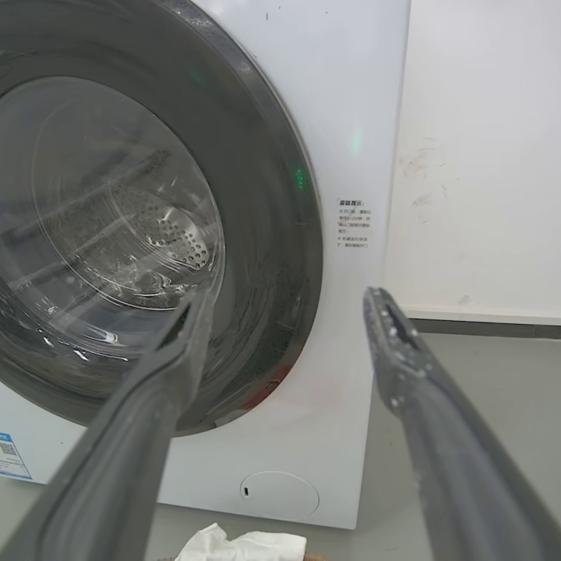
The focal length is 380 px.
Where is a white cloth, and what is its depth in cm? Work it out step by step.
Position in the image: (278, 542)
Edges: (187, 542), (305, 542)
Apparent size = 305 - 187 = 118 px
Real size: about 13.4 cm
Depth = focal length * real size / apparent size = 380 * 13.4 / 118 = 43.2 cm
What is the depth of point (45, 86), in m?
0.343
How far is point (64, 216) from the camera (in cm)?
46.3
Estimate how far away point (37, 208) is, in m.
0.455
